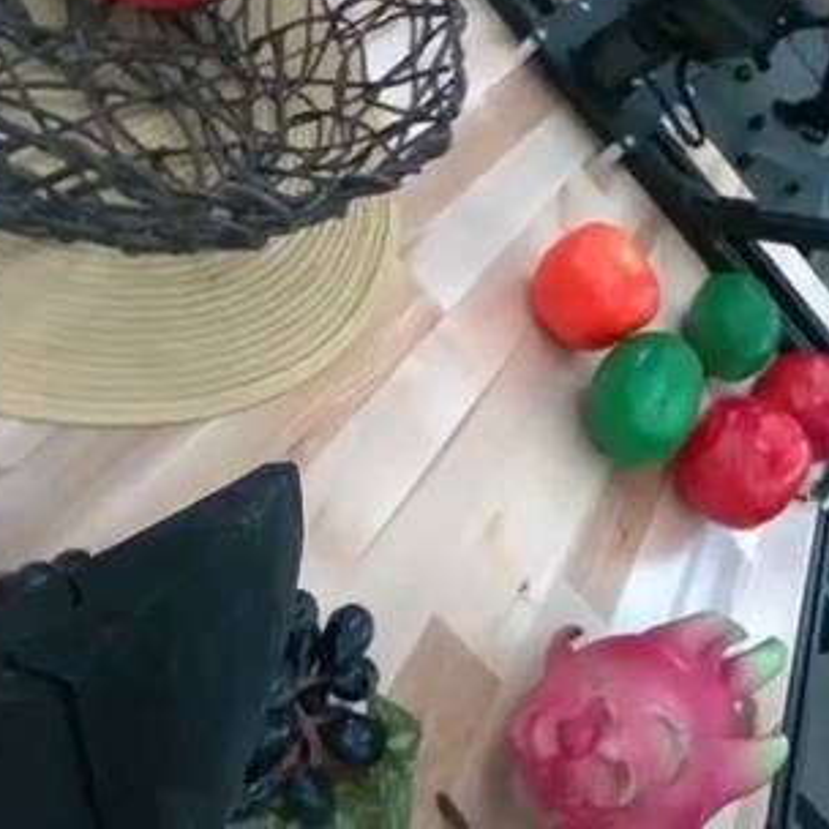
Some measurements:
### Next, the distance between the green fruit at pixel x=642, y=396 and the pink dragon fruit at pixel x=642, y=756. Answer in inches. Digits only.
8.5

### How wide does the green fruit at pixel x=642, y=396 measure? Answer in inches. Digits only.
2.6

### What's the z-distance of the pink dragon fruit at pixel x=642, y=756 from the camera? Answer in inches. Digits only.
13.2

